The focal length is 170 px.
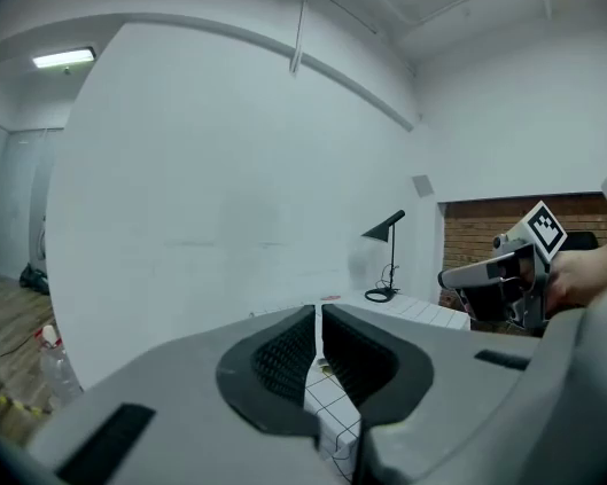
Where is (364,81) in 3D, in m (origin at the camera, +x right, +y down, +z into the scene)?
(0.439, -1.180, 0.909)

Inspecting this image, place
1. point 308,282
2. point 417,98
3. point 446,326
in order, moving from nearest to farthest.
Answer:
point 446,326 → point 308,282 → point 417,98

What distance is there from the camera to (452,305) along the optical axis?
4.281 ft

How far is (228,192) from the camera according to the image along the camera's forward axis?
66.8 cm

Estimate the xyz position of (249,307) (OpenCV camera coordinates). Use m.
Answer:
(-0.241, 0.295, 0.752)

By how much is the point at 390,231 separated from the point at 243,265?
1.056 m

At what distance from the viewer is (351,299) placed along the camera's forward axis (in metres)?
0.899

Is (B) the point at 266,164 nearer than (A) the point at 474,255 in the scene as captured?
Yes

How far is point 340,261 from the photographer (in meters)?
0.987

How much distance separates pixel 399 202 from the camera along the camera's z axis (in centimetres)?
126.4

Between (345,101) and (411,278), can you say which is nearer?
(345,101)

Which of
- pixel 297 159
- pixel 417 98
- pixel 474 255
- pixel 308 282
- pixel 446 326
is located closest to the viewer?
pixel 446 326

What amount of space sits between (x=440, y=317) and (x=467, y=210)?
47.33 inches

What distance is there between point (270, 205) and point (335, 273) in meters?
0.525

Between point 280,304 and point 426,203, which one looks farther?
point 426,203

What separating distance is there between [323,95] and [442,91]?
4.813ft

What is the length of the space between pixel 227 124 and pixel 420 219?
1.694m

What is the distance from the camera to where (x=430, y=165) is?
1.304 metres

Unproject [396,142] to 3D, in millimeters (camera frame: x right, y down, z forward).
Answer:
(797, -847, 1211)

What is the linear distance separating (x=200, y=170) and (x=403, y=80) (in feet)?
6.919

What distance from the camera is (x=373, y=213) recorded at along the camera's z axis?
1.103 meters

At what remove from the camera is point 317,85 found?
800mm

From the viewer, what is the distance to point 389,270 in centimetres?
124.4
